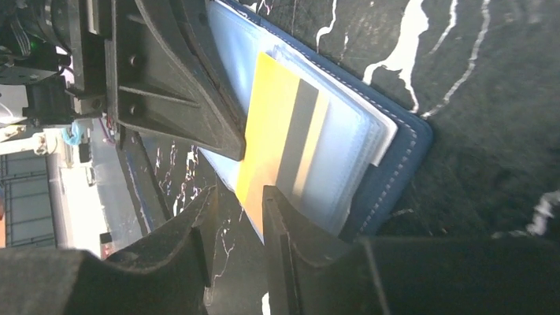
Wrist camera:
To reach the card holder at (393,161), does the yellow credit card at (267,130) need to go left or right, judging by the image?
right

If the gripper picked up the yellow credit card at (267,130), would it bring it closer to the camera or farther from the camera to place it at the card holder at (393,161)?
closer

